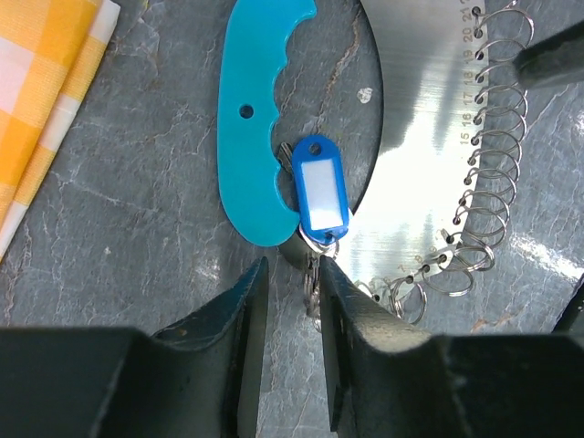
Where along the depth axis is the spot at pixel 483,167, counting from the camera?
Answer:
~17.2 centimetres.
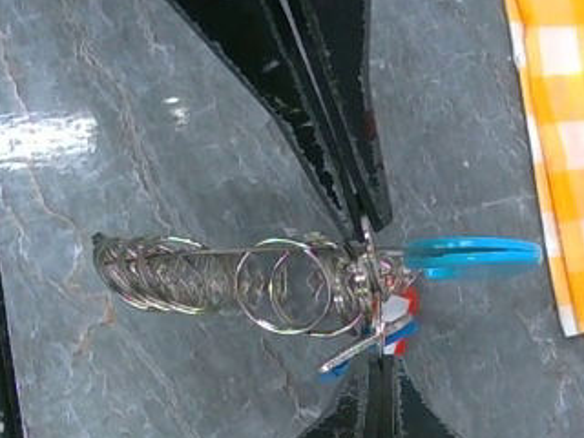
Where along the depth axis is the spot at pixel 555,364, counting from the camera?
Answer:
~34.7 centimetres.
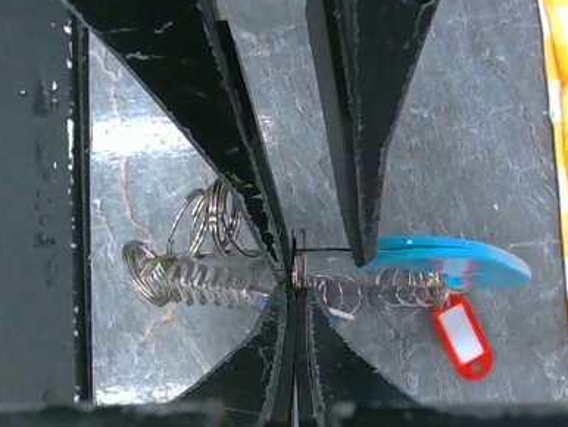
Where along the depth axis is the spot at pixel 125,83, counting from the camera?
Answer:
~30.7 centimetres.
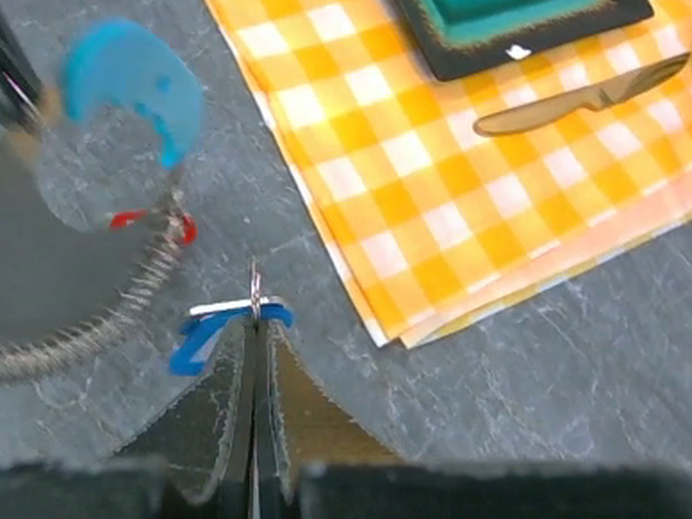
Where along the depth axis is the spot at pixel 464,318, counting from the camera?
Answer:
~41.5 centimetres.
